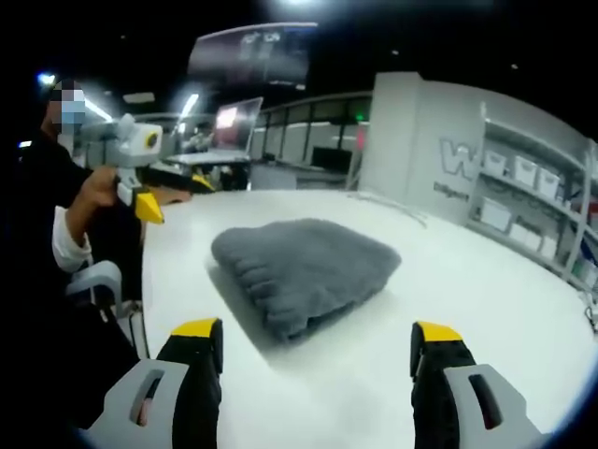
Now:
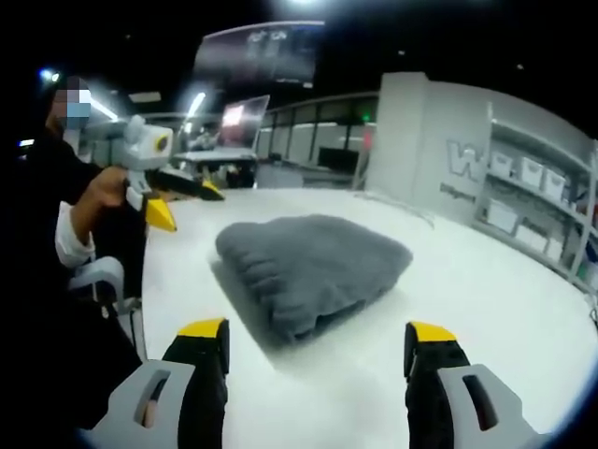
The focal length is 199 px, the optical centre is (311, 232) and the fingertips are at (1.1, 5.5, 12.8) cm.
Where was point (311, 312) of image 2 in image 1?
[302, 314]
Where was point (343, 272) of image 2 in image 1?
[333, 276]
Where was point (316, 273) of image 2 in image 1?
[307, 277]
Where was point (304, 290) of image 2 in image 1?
[295, 293]
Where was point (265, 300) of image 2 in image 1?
[260, 303]
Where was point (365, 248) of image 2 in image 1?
[355, 252]
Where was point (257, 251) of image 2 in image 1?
[252, 256]
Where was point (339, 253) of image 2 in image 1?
[330, 256]
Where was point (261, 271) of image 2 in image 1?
[255, 276]
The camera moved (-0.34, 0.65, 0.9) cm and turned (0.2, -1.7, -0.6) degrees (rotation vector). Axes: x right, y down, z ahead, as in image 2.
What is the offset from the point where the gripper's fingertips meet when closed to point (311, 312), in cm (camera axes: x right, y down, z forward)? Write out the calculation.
In image 1: (302, 314)
Lens distortion: small
Without the rotation = (302, 314) rotated by (-0.2, 1.7, 0.6) degrees = (307, 315)
Parallax in x = 307 - 311 = -4 px, too small to triangulate
Estimated depth: about 13.3 cm
Right of the camera: about 0.0 cm
Down from the camera: about 5.6 cm
From the fingertips = (right, down, depth) - fingertips = (0.0, 5.6, 13.3) - (1.1, 5.5, 12.8) = (-1.1, 0.1, 0.5) cm
Between the fingers? maybe
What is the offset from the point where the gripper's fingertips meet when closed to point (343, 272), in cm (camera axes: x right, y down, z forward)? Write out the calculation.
In image 1: (333, 276)
Lens distortion: small
Without the rotation = (333, 276) rotated by (-0.2, 1.7, 0.6) degrees = (339, 277)
Parallax in y = 277 - 272 = 5 px, too small to triangulate
Estimated depth: about 17.0 cm
Right of the camera = (x - centre x) * depth / focal length = (343 - 311) * 17.0 / 199 = 2.7 cm
Down from the camera = (y - centre y) * depth / focal length = (272 - 232) * 17.0 / 199 = 3.4 cm
From the fingertips = (right, down, depth) - fingertips = (2.7, 3.4, 17.0) - (1.1, 5.5, 12.8) = (1.6, -2.1, 4.2) cm
Between the fingers? no
